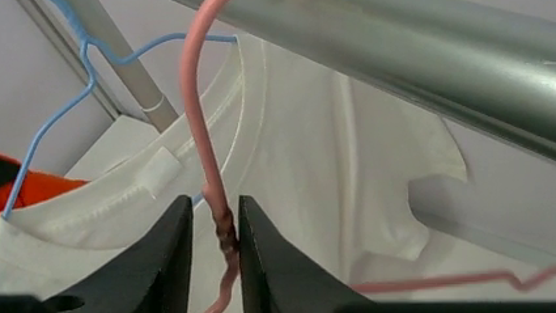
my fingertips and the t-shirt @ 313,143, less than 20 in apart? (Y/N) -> Y.
